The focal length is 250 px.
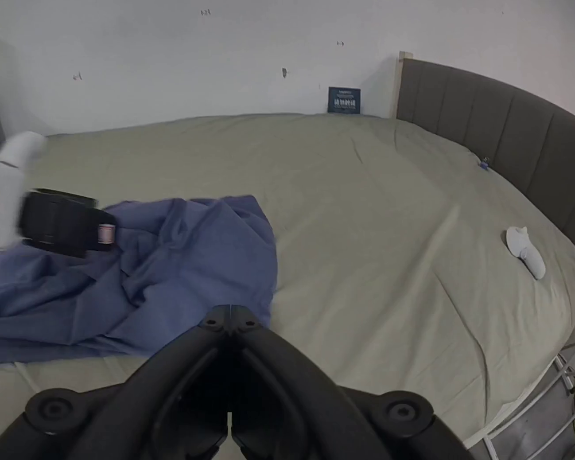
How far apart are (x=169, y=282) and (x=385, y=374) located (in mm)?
275

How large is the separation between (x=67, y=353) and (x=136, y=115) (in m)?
1.081

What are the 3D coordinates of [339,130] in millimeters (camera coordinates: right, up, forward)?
(198, 343, 847)

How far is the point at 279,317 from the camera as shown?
0.294 m

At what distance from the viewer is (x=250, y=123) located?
0.867 meters

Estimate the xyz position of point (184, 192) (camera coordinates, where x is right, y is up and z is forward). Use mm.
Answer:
(-206, 75, 473)

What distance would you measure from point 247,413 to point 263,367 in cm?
3.5

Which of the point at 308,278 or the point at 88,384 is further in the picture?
the point at 308,278

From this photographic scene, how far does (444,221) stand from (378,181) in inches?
7.15

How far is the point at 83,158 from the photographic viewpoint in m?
0.580

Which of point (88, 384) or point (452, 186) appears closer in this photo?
point (88, 384)

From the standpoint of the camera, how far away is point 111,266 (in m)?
0.272

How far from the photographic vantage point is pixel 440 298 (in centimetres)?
32.8

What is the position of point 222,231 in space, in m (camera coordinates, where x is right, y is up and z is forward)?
(-0.087, -0.003, 0.331)

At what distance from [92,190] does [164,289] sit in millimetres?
376

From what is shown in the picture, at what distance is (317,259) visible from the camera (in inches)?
14.67

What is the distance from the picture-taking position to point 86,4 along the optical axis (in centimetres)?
51.7

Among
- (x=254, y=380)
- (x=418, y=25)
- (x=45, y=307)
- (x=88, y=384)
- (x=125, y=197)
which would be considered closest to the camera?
(x=254, y=380)

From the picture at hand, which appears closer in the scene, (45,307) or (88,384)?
(88,384)

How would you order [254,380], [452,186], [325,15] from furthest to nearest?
[325,15] > [452,186] > [254,380]

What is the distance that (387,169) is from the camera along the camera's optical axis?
0.617 meters

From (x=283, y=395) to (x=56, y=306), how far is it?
350 mm

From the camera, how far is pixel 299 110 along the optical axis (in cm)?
110.6
